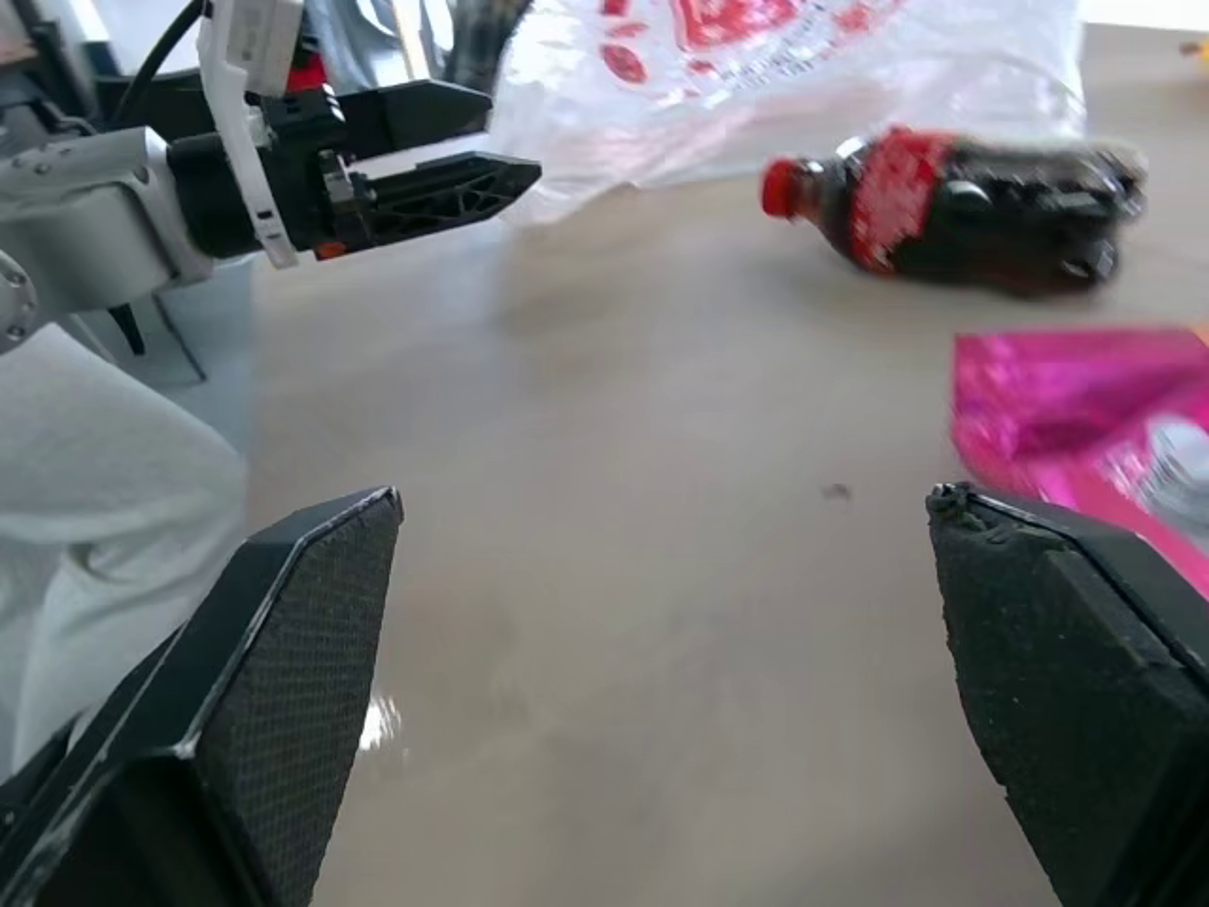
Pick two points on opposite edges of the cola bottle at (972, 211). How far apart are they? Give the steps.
True size ~ 14.6 cm
Edges: (764, 195), (1120, 223)
Apparent size = sqrt((1120 - 764)**2 + (223 - 195)**2) = 357 px
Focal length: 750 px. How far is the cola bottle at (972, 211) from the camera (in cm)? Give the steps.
Depth = focal length * true size / apparent size = 750 * 14.6 / 357 = 30.7 cm
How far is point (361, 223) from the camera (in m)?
0.32
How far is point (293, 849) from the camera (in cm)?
6.6
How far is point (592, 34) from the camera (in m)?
0.49
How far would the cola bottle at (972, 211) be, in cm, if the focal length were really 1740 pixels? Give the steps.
Depth = focal length * true size / apparent size = 1740 * 14.6 / 357 = 71.2 cm
